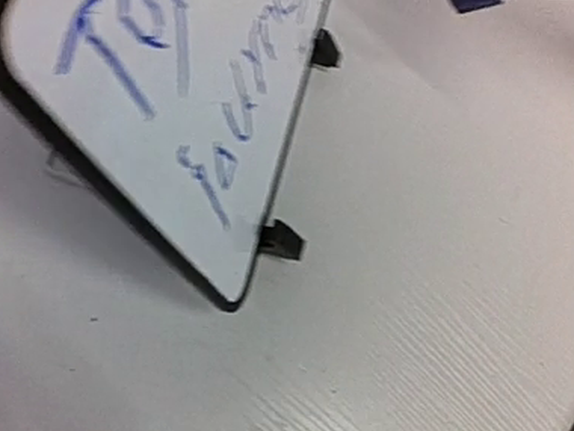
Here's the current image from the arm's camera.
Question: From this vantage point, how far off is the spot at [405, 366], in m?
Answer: 0.312 meters.

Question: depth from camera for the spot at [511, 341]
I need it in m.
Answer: 0.337 meters.

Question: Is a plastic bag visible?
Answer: No.

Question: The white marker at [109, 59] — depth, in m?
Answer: I can't see the white marker here.

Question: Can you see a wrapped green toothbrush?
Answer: No.

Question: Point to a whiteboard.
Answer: [169, 144]

